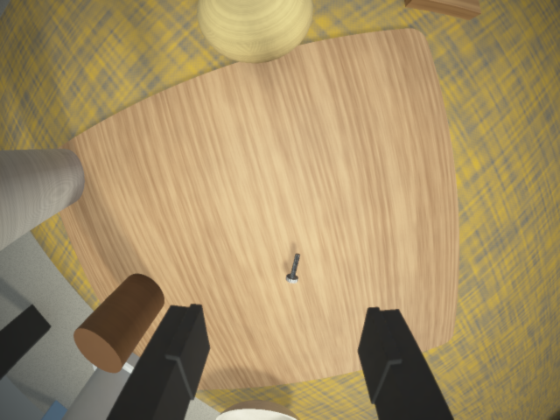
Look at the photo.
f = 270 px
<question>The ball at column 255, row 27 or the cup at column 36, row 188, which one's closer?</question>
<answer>the ball</answer>
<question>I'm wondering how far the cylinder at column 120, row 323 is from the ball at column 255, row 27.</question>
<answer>approximately 202 mm</answer>
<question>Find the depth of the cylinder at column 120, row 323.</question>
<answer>approximately 159 mm</answer>
